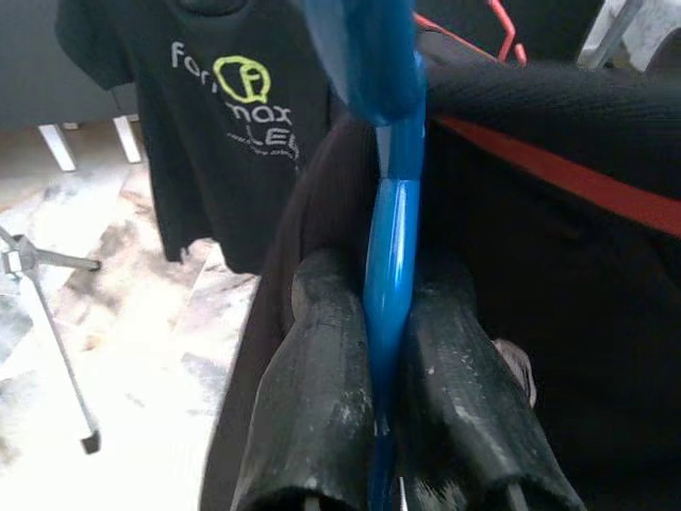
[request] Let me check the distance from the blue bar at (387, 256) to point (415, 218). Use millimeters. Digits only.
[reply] 9
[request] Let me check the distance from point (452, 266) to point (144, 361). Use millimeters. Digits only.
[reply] 923
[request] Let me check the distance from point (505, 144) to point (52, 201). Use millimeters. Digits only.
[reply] 1322
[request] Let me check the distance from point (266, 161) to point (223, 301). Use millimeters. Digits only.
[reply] 491
